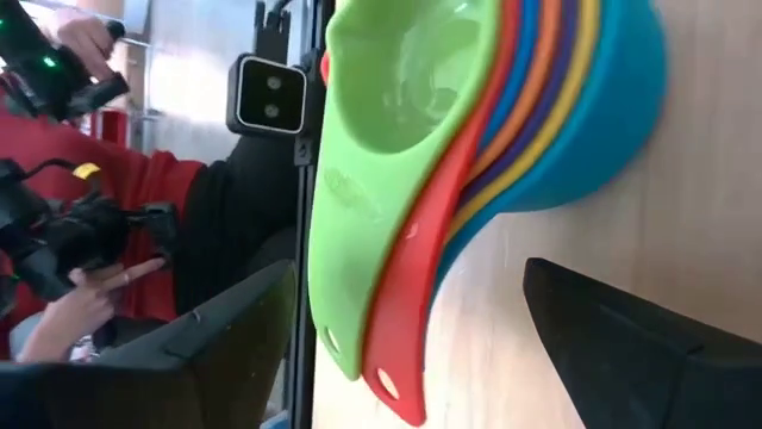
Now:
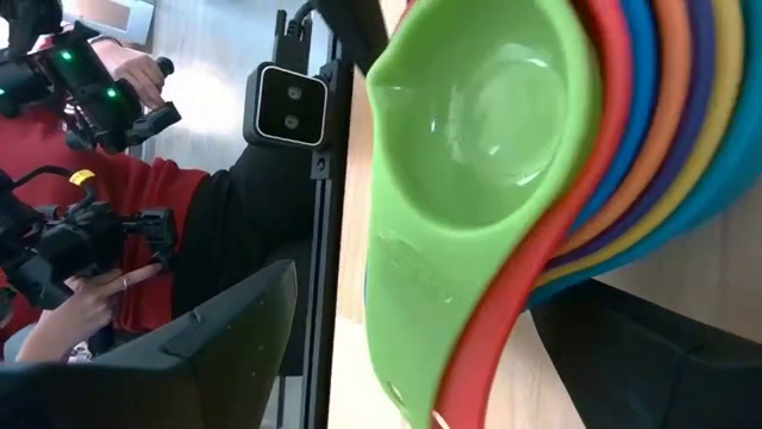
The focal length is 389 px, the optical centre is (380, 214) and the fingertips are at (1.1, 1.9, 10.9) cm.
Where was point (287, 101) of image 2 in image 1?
[267, 91]
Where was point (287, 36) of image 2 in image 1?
[266, 27]
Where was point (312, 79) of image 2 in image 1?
[291, 69]
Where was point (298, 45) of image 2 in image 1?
[277, 36]
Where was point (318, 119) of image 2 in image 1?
[298, 107]
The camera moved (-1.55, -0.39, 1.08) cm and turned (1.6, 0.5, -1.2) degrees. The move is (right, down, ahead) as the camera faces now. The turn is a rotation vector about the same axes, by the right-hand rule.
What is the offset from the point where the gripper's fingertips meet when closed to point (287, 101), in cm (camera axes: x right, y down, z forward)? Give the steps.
In image 1: (267, 91)
Lens distortion: small
With the camera's turn undone = (267, 91) rotated by (-1.6, -0.5, 1.2) degrees = (267, 100)
Shift in x = 267 - 287 = -20 px
Pixels from centre = 267 - 380 = -113 px
Depth = (focal length * move right - pixels from centre * move ahead) / shift = (389 * (-1.55) - (-113) * 1.08) / (-20) = (-602.95 - (-122.04)) / (-20) = -480.91 / (-20) = 24.0 cm
Right of the camera = (x - centre x) * depth / focal length = (287 - 380) * 24.0 / 389 = -5.7 cm
Down from the camera = (y - centre y) * depth / focal length = (101 - 214) * 24.0 / 389 = -7.0 cm
From the fingertips = (right, down, depth) - fingertips = (-5.7, -7.0, 24.0) - (1.1, 1.9, 10.9) = (-6.8, -8.9, 13.1) cm
Between the fingers? no
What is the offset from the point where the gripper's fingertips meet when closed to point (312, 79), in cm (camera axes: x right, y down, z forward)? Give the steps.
In image 1: (291, 69)
Lens distortion: small
With the camera's turn undone = (291, 69) rotated by (-1.6, -0.5, 1.2) degrees = (291, 79)
Shift in x = 291 - 312 = -21 px
Pixels from centre = 291 - 380 = -89 px
Depth = (focal length * move right - pixels from centre * move ahead) / shift = (389 * (-1.55) - (-89) * 1.08) / (-21) = (-602.95 - (-96.12)) / (-21) = -506.83 / (-21) = 24.1 cm
Right of the camera = (x - centre x) * depth / focal length = (312 - 380) * 24.1 / 389 = -4.2 cm
Down from the camera = (y - centre y) * depth / focal length = (79 - 214) * 24.1 / 389 = -8.4 cm
From the fingertips = (right, down, depth) - fingertips = (-4.2, -8.4, 24.1) - (1.1, 1.9, 10.9) = (-5.3, -10.3, 13.2) cm
Between the fingers? no
